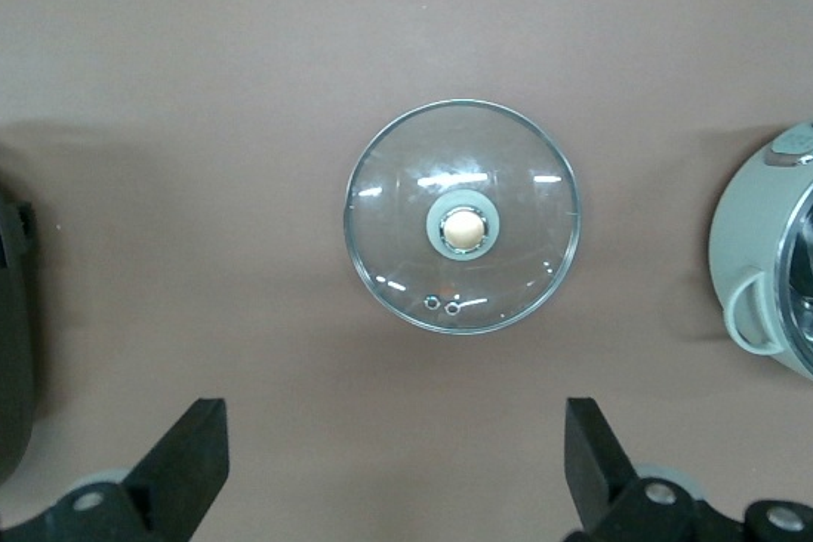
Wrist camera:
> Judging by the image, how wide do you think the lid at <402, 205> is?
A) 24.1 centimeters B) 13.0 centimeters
A)
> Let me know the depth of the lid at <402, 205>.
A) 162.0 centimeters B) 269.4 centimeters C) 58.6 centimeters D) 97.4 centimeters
C)
